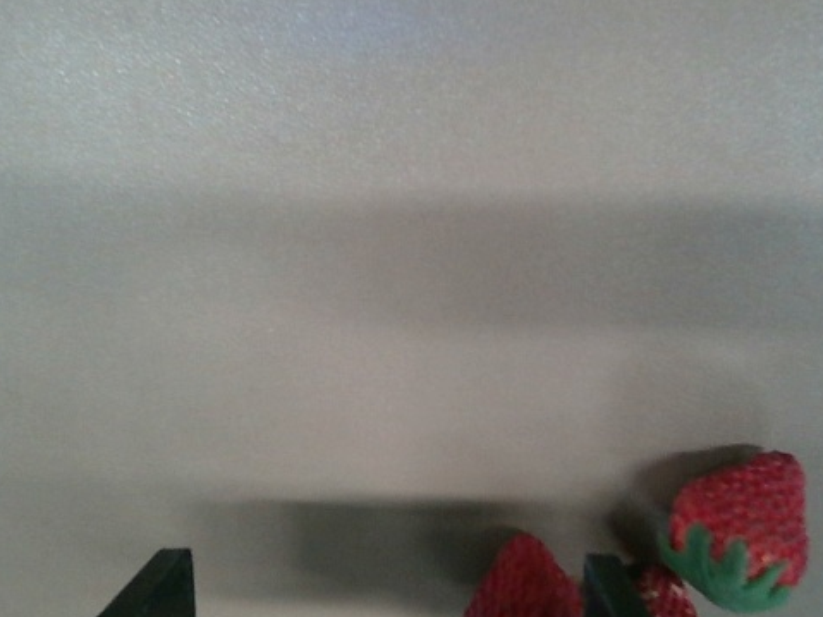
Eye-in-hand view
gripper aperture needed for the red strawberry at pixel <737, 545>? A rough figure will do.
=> approx. 3 centimeters
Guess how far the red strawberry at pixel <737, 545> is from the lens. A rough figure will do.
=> approx. 15 centimeters
